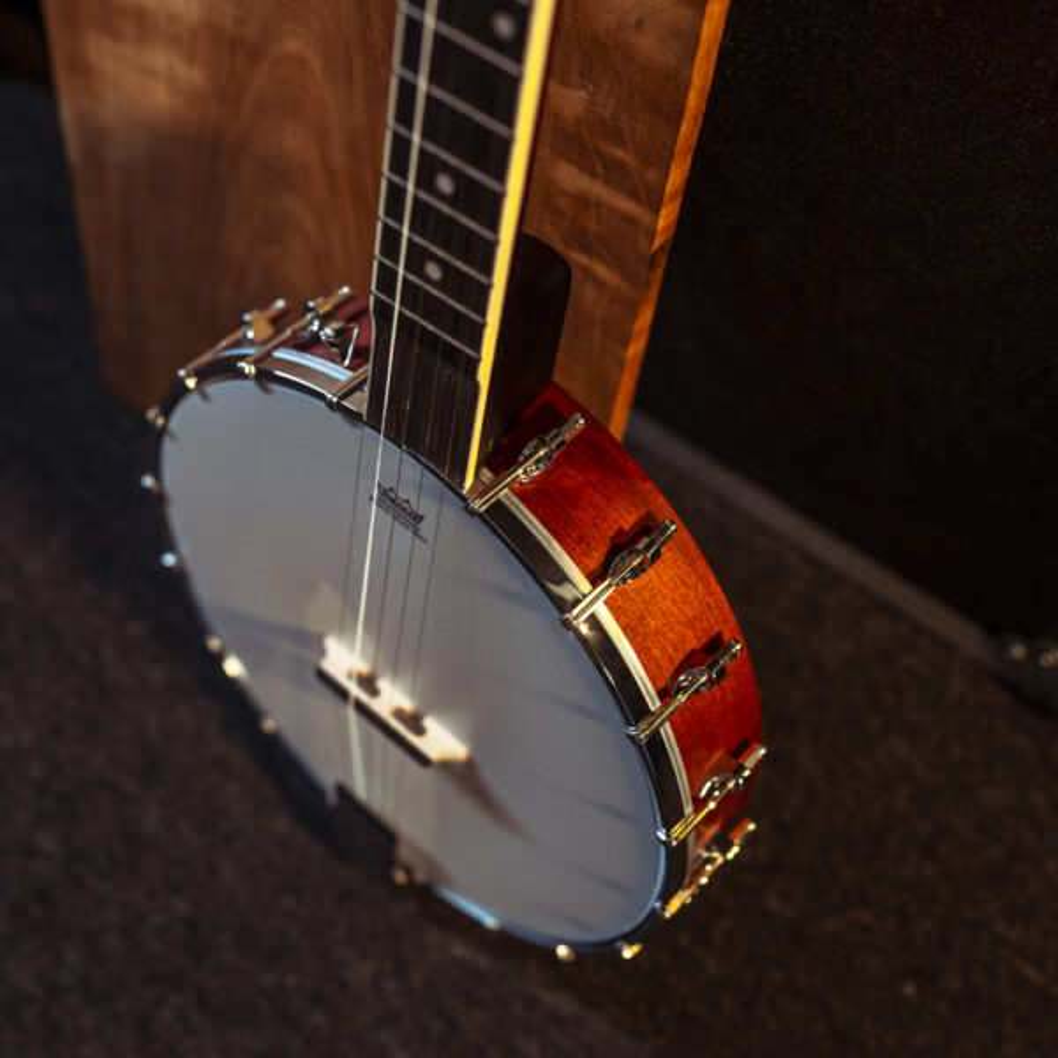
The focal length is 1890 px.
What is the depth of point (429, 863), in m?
0.938
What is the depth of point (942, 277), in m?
0.830
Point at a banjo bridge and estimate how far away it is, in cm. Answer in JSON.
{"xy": [387, 707], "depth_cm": 83.7}
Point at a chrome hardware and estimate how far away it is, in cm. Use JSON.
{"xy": [686, 690], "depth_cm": 70.6}
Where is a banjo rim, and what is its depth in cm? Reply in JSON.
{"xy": [529, 558], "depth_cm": 68.9}
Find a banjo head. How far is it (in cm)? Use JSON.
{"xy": [427, 646], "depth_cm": 79.1}
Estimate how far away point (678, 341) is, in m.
1.049
